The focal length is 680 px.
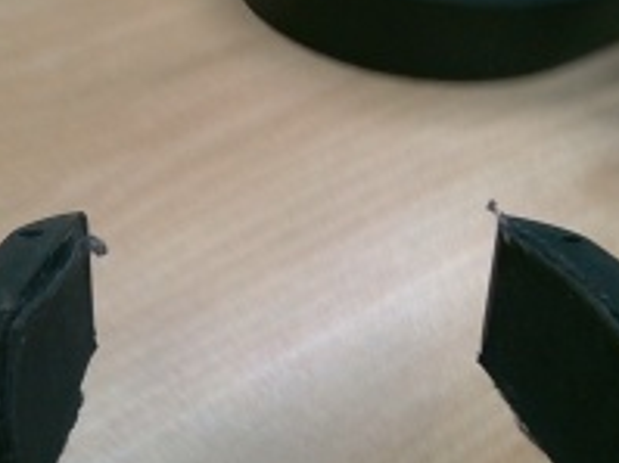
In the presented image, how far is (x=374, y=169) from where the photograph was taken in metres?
0.19

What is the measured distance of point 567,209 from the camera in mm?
192

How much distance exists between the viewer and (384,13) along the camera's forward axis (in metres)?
0.21

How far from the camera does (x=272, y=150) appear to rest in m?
0.20

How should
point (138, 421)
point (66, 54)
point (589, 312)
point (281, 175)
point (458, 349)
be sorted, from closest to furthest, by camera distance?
1. point (589, 312)
2. point (138, 421)
3. point (458, 349)
4. point (281, 175)
5. point (66, 54)

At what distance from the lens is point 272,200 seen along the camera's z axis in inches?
7.20

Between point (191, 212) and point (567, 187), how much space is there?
10.5 centimetres

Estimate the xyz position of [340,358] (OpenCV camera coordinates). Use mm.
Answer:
(7, 29, 154)

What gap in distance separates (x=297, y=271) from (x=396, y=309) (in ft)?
0.08

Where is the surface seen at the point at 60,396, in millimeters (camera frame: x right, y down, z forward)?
(-31, 20, 80)

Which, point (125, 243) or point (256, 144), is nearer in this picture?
point (125, 243)

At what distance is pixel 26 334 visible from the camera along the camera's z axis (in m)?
0.07

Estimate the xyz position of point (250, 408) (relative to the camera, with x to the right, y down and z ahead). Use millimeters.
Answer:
(-13, 38, 144)

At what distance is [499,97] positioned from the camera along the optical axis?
0.22 metres

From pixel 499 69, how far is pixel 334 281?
9.8 centimetres

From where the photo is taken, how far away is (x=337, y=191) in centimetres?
18.7

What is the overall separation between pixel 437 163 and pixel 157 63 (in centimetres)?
9.4

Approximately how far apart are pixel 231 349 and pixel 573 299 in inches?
3.43

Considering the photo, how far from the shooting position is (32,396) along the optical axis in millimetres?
71

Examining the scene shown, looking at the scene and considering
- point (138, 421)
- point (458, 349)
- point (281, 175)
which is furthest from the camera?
point (281, 175)

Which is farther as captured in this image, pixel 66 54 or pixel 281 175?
pixel 66 54

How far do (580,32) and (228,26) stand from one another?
113mm

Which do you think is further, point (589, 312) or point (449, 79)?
point (449, 79)
